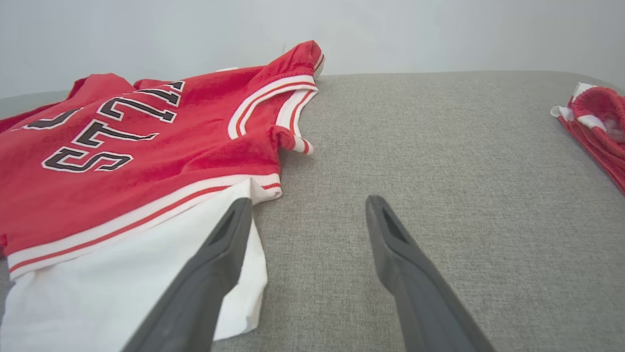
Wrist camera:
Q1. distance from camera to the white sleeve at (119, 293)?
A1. 155 millimeters

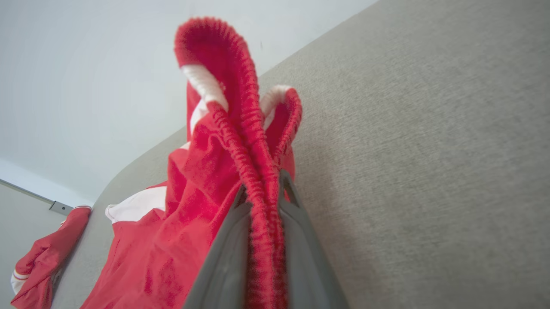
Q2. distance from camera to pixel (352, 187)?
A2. 137 millimeters

